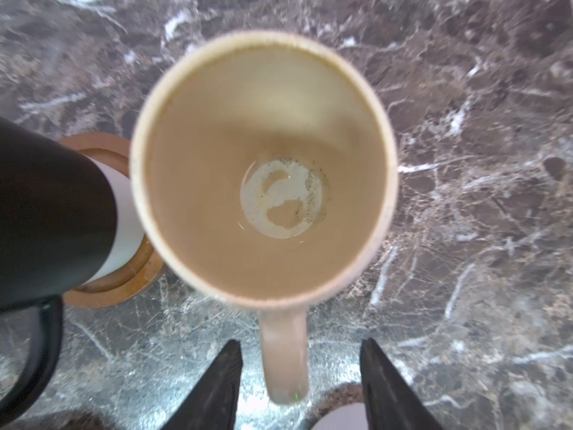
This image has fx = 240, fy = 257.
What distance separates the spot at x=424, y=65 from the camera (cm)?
17.2 cm.

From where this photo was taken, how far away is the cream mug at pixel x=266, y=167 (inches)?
6.3 in.

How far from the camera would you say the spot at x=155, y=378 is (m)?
0.174 m.

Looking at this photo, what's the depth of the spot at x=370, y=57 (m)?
0.174 m.

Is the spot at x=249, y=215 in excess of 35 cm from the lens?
Nope.

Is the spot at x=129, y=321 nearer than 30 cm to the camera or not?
Yep.

